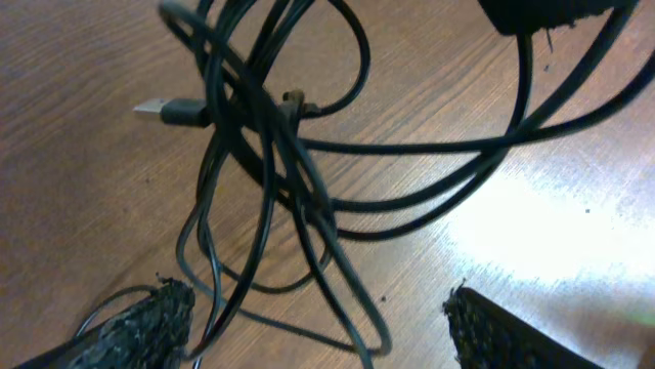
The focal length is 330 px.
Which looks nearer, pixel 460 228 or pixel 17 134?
pixel 17 134

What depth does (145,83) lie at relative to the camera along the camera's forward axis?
23.7cm

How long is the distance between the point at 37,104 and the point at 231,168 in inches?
5.22

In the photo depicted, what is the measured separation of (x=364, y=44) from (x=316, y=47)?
4.3cm

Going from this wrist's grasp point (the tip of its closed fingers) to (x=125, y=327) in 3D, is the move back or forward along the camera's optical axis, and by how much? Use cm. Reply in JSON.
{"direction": "back", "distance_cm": 2.9}

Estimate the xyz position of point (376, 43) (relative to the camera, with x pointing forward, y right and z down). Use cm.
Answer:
(28.8, 4.2, -12.3)

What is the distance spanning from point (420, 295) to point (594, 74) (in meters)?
0.302

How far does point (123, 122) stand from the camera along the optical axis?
0.228 meters

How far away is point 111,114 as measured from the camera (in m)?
0.228

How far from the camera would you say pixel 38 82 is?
22.1cm

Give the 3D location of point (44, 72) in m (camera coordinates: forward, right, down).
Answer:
(0.224, -0.193, -0.077)

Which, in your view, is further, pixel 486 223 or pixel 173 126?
pixel 486 223

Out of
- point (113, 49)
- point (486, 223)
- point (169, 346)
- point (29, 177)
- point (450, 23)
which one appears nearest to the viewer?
point (169, 346)

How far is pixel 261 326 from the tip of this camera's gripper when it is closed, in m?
0.149

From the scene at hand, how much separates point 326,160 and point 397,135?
65mm

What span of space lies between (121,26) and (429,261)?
29.2cm

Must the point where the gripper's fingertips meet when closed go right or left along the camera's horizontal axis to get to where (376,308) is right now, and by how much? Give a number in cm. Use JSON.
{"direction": "right", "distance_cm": 3.5}

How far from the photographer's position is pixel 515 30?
0.086 meters

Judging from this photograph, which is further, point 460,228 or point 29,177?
point 460,228

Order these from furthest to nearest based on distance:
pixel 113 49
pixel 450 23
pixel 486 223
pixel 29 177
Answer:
pixel 450 23 → pixel 486 223 → pixel 113 49 → pixel 29 177

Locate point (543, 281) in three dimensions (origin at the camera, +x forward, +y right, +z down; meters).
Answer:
(0.281, 0.184, 0.082)

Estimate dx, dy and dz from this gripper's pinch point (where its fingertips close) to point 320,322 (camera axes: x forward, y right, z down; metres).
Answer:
(0.137, -0.004, 0.063)

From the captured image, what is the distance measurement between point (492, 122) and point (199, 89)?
0.826 feet

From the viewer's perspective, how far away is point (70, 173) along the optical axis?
0.214 metres

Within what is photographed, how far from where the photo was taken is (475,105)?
300 mm

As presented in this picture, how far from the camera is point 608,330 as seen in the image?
287 mm

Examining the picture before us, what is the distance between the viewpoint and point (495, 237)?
10.96 inches
